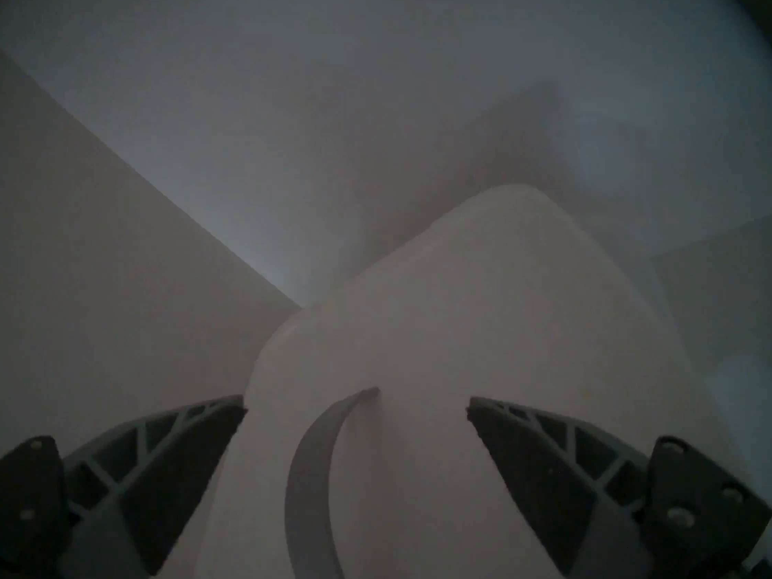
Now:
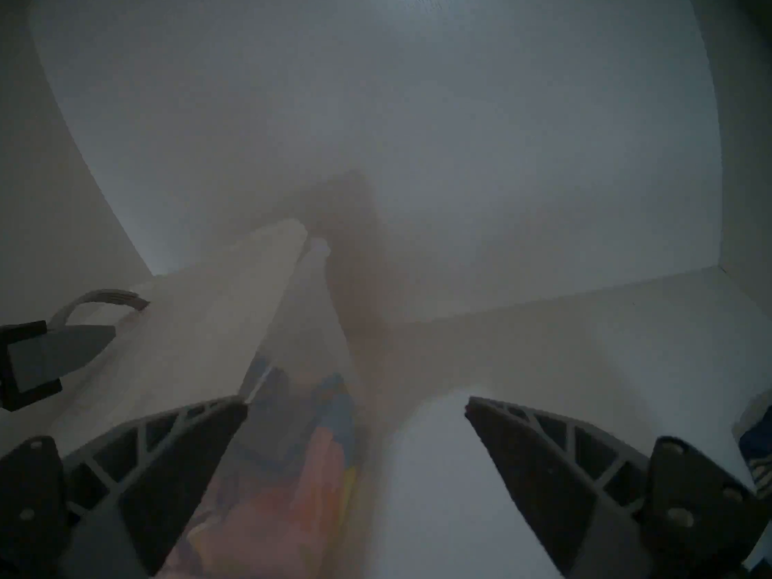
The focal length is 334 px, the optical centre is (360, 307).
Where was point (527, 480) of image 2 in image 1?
on the gripper
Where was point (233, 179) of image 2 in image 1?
[354, 135]
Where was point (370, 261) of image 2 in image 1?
[567, 197]
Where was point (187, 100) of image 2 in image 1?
[258, 41]
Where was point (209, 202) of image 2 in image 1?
[325, 175]
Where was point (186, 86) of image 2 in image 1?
[250, 23]
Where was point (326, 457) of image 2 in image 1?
hidden
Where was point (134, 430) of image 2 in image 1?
on the gripper
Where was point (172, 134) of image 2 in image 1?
[248, 99]
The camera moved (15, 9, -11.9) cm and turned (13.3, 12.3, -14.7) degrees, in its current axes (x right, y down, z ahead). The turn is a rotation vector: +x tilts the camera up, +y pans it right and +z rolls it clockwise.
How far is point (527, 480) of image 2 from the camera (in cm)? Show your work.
In image 1: it moves with the camera, so can't triangulate
Depth ≈ 7.7 cm
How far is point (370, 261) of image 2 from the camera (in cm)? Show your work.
In image 1: (567, 197)
Lens distortion: too large to triangulate
Depth ≈ 52.7 cm
